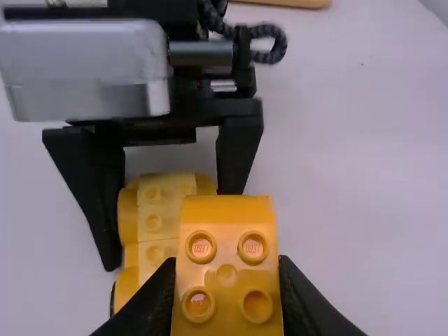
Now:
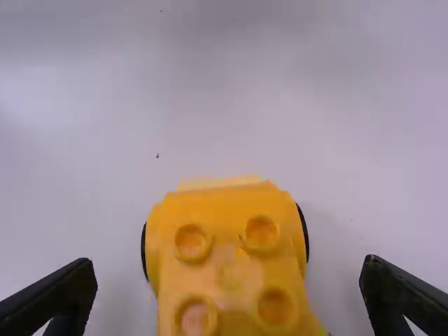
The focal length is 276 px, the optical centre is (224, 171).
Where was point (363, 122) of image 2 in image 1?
[272, 142]
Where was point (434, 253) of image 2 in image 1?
[296, 231]
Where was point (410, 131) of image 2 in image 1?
[302, 152]
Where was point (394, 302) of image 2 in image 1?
on the gripper
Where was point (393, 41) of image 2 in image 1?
[308, 84]
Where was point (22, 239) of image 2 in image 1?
[6, 204]
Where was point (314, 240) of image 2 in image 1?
hidden
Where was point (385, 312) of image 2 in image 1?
on the gripper
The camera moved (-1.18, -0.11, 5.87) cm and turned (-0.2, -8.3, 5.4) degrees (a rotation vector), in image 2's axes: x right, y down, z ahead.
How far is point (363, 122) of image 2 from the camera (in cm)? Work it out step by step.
In image 1: (272, 142)
Lens distortion: small
Corrected for the turn = (272, 142) rotated by (0.2, 8.3, -5.4) degrees = (311, 133)
Shift in x = 311 - 363 = -52 px
Pixels from centre = 311 - 224 = 87 px
Depth = (focal length × move right - pixels from centre × move ahead) / shift = (276 × (-1.18) - 87 × 5.87) / (-52) = (-325.68 - 510.69) / (-52) = -836.37 / (-52) = 16.1 cm
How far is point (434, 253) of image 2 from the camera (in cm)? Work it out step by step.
In image 1: (296, 231)
Lens distortion: small
Corrected for the turn = (296, 231) rotated by (0.2, 8.3, -5.4) degrees = (346, 224)
Shift in x = 346 - 434 = -88 px
Pixels from centre = 346 - 224 = 122 px
Depth = (focal length × move right - pixels from centre × move ahead) / shift = (276 × (-1.18) - 122 × 5.87) / (-88) = (-325.68 - 716.14) / (-88) = -1041.82 / (-88) = 11.8 cm
